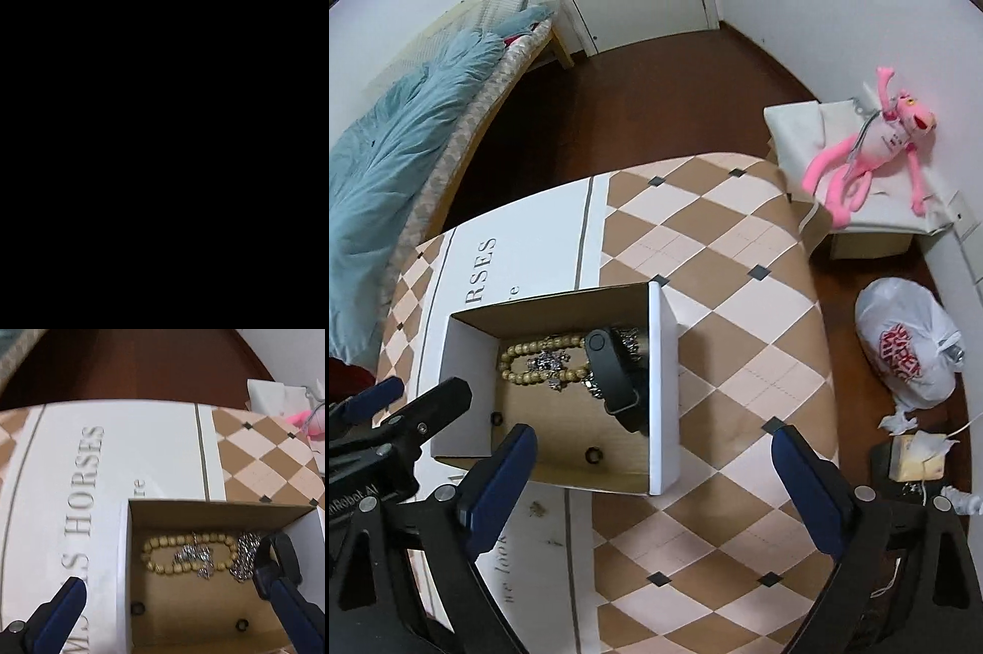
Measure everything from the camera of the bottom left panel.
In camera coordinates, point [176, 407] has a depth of 31 centimeters.
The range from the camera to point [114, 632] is 18 centimeters.
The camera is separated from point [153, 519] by 20 centimeters.
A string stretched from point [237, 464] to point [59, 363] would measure 126 centimeters.
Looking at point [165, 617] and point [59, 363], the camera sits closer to point [165, 617].
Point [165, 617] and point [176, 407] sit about 27 centimeters from each other.
